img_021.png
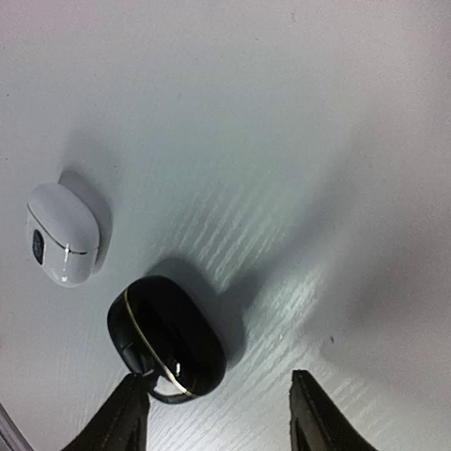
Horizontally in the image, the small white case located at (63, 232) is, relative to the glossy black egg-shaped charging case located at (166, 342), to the left.
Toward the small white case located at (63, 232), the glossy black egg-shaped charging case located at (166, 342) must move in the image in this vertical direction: up.
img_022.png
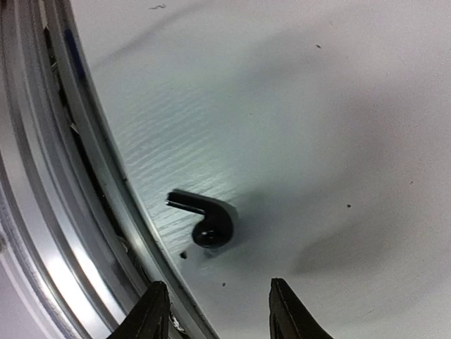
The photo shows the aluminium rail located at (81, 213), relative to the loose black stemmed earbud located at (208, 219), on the left.
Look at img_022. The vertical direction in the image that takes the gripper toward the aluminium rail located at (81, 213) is up.
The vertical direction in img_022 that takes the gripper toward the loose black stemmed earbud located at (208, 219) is up.
